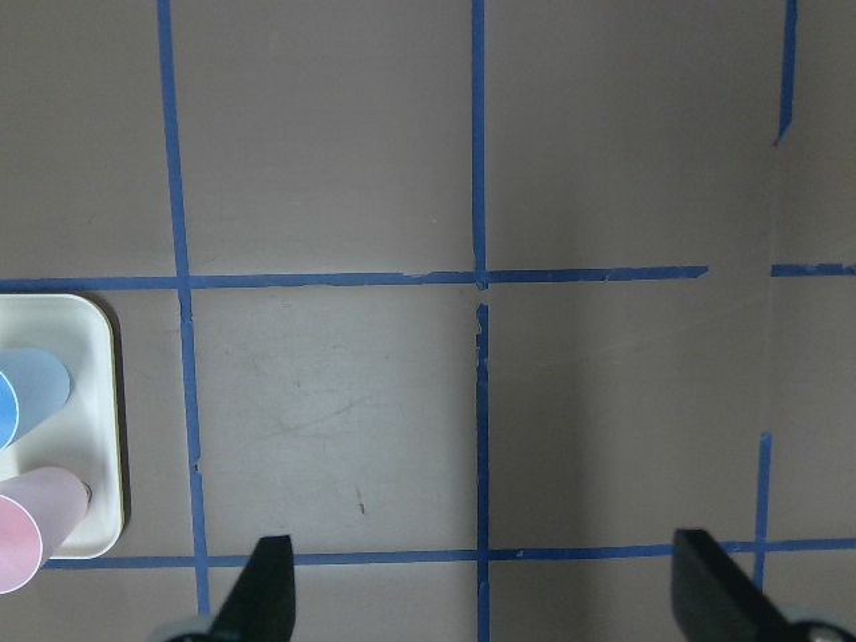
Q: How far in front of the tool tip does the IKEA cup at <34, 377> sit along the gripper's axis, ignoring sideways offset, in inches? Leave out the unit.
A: 11.5
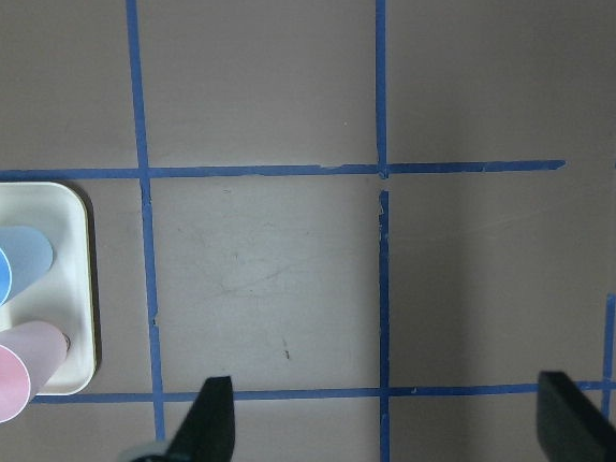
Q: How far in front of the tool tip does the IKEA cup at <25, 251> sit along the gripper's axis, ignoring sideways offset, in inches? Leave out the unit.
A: 11.5
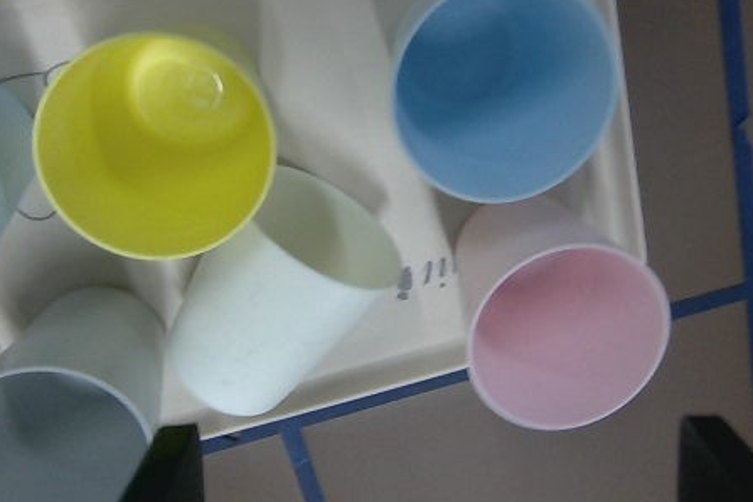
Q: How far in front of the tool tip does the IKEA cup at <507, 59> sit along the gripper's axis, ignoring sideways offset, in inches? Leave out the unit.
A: 6.9
